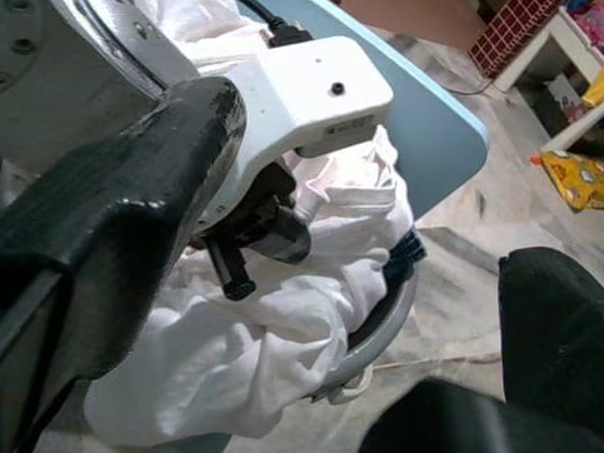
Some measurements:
What's the camera's distance to the spot at pixel (278, 328), in centimetres? Roughly is fine.
About 29 cm.

Give the depth of the spot at pixel (310, 452) relative to the camera. I need it in centimetres. Roughly is fine.
About 84 cm.

how much farther is the spot at pixel (423, 315) compared to the spot at pixel (412, 135)
I need it in centimetres. Roughly is fine.
About 56 cm.

Find the depth of the spot at pixel (103, 127). I need it in centimetres. Roughly is fine.
About 15 cm.

